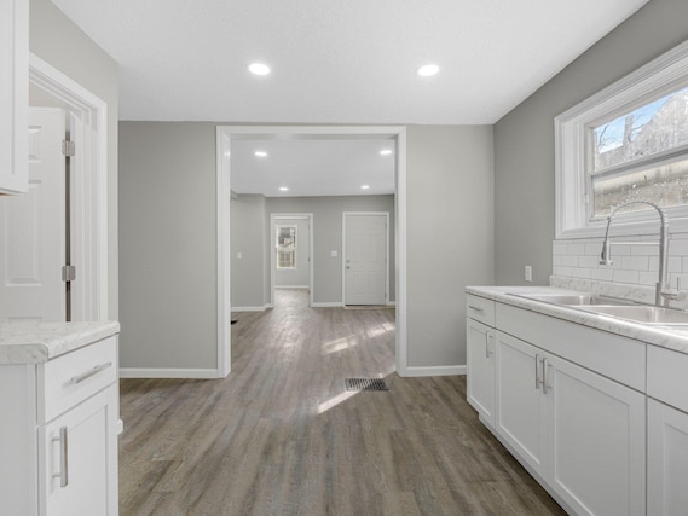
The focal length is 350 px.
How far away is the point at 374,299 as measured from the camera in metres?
7.80

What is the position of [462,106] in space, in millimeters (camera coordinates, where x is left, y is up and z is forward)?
(-976, 1251, 2908)

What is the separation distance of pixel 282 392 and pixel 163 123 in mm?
2579

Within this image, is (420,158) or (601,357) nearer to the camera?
(601,357)

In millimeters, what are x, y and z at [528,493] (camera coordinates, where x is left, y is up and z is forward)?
(-867, -1108, 1661)

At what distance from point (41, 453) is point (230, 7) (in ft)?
6.41

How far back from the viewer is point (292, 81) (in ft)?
8.02

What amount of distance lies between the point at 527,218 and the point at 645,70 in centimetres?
119

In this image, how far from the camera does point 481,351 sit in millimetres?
2210

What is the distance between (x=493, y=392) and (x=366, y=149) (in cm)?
308

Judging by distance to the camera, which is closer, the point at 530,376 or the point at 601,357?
the point at 601,357

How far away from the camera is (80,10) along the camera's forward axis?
67.6 inches

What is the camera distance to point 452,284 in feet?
10.9

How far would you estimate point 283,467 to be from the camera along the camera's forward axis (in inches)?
72.8

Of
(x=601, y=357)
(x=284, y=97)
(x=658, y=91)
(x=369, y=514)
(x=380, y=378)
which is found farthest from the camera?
(x=380, y=378)

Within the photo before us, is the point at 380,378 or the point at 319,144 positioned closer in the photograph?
the point at 380,378

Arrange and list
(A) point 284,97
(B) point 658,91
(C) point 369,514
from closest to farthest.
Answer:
(C) point 369,514
(B) point 658,91
(A) point 284,97

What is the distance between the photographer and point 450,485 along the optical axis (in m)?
1.72

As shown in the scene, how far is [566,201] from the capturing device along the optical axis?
7.79ft

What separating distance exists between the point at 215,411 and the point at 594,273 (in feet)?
8.68

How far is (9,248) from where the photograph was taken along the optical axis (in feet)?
5.99

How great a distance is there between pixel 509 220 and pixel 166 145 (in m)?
3.12

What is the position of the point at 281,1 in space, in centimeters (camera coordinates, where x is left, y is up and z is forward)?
(31, 124, 168)
